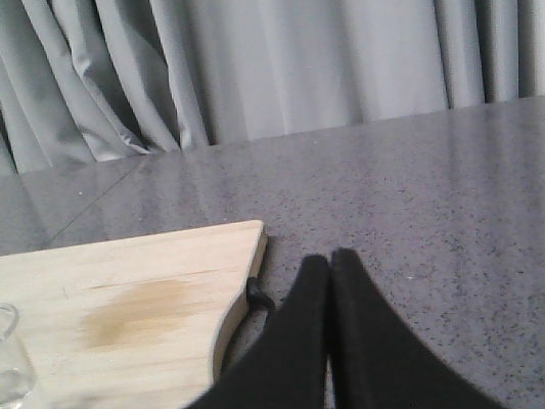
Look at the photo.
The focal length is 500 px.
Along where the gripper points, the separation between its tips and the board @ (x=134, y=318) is 14 centimeters.
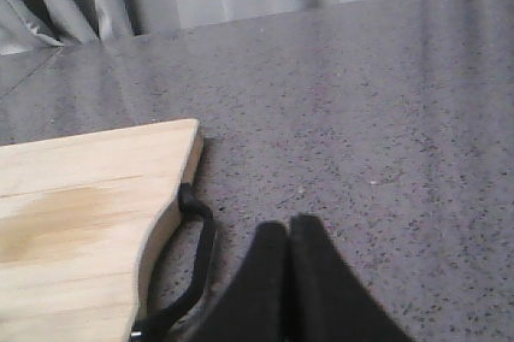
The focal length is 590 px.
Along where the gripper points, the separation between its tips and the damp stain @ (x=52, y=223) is 16 centimeters.
